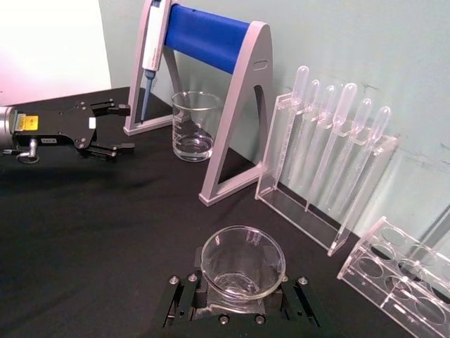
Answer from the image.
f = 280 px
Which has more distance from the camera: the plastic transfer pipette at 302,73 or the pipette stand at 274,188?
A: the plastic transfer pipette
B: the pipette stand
B: the pipette stand

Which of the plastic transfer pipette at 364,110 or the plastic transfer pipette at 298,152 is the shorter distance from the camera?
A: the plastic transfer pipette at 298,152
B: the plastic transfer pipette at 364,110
B: the plastic transfer pipette at 364,110

